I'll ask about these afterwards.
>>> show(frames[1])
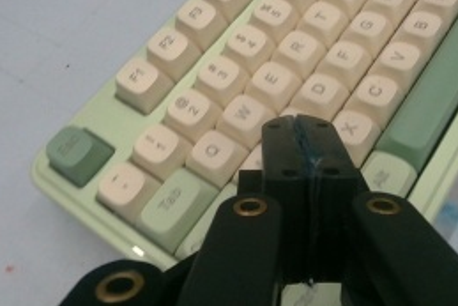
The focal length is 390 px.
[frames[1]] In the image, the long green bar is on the right.
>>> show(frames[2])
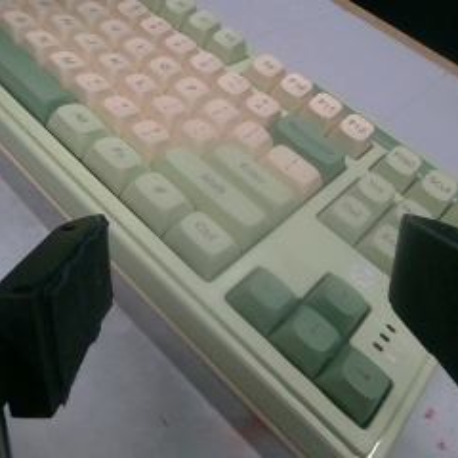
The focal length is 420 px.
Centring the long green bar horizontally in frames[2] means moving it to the right.
